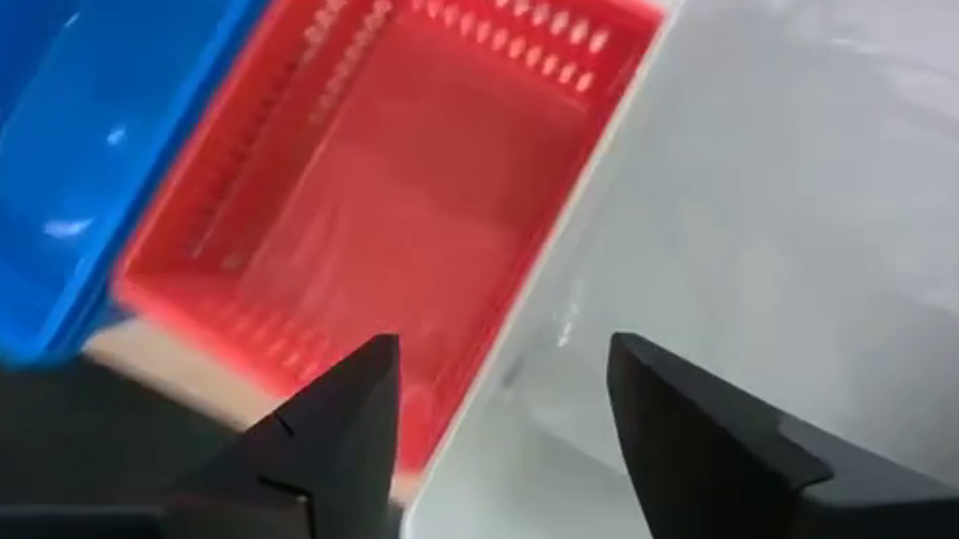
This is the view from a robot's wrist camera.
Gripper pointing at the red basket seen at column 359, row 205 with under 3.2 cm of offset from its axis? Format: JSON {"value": false}
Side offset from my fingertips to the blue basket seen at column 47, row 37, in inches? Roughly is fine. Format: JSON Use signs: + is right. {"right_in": -9}
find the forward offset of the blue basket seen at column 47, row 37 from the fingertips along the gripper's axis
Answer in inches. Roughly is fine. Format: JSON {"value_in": 10}
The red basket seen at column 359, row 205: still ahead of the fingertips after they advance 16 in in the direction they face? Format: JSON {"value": false}
